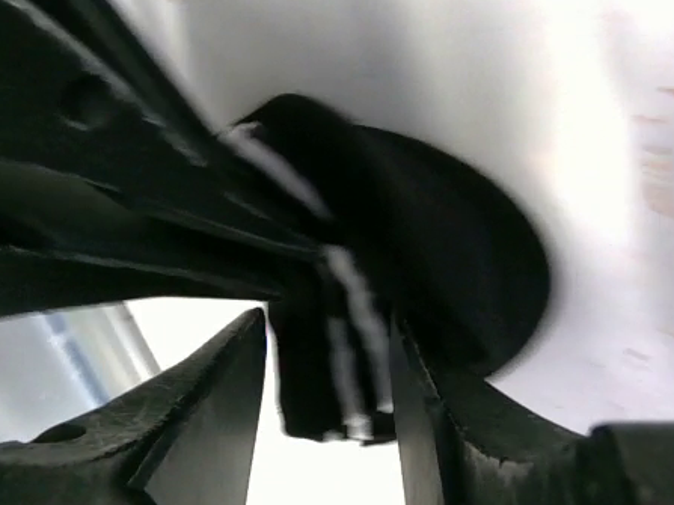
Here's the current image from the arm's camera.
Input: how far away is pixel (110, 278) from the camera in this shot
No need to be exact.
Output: From where the picture was taken, pixel (110, 278) is about 11 centimeters away.
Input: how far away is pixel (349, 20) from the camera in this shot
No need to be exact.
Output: From where the picture was taken, pixel (349, 20) is about 13 centimeters away.
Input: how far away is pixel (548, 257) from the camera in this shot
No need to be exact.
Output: From where the picture was taken, pixel (548, 257) is about 13 centimeters away.
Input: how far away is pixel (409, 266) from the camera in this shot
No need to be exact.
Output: From where the picture was taken, pixel (409, 266) is about 13 centimeters away.
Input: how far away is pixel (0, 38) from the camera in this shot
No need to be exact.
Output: From where the picture was taken, pixel (0, 38) is about 6 centimeters away.
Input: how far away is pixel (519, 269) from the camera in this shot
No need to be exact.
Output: From where the picture was taken, pixel (519, 269) is about 13 centimeters away.
